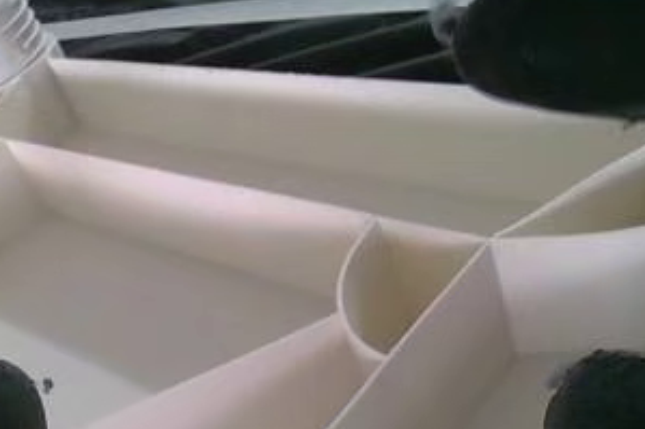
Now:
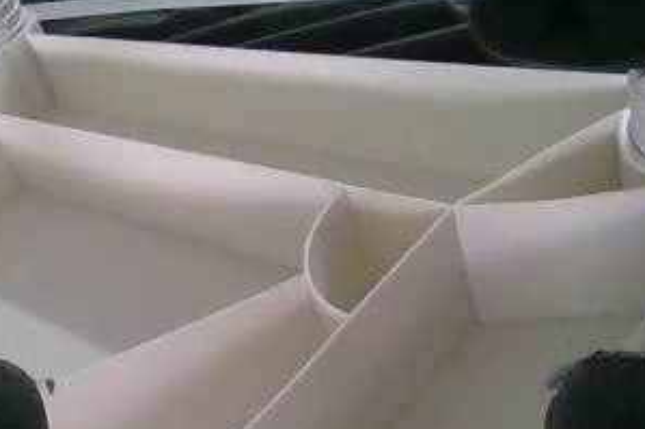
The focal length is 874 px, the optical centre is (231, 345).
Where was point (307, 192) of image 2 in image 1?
[338, 225]
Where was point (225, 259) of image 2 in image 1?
[254, 290]
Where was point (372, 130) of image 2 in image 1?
[401, 154]
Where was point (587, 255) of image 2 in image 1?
[632, 289]
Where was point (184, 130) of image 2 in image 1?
[208, 153]
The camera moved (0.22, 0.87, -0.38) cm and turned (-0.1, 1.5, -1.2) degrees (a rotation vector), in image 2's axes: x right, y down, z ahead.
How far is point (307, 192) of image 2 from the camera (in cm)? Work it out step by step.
Match in image 1: (338, 225)
Lens distortion: small
Without the rotation = (338, 225) rotated by (0.1, -1.5, 1.2) degrees = (317, 226)
Shift in y = 226 − 192 = 34 px
Pixels from centre = 226 − 345 = -119 px
Depth = (focal length × move down − pixels from centre × move ahead) / shift = (874 × 0.87 − (-119) × (-0.38)) / 34 = (760.38 − 45.22) / 34 = 715.16 / 34 = 21.0 cm
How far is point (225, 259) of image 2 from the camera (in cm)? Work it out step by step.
Match in image 1: (254, 290)
Lens distortion: small
Without the rotation = (254, 290) rotated by (0.1, -1.5, 1.2) degrees = (232, 289)
Shift in y = 289 − 259 = 30 px
Pixels from centre = 289 − 345 = -56 px
Depth = (focal length × move down − pixels from centre × move ahead) / shift = (874 × 0.87 − (-56) × (-0.38)) / 30 = (760.38 − 21.28) / 30 = 739.1 / 30 = 24.6 cm
